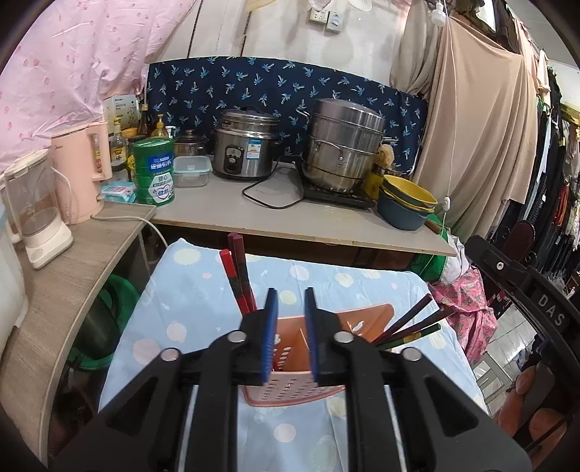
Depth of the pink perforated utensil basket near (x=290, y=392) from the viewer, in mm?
216

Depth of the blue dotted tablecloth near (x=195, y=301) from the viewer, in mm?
365

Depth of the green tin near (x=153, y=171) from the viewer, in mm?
506

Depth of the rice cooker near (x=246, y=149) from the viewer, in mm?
742

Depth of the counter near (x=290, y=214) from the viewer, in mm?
675

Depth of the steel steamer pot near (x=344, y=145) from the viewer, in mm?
683

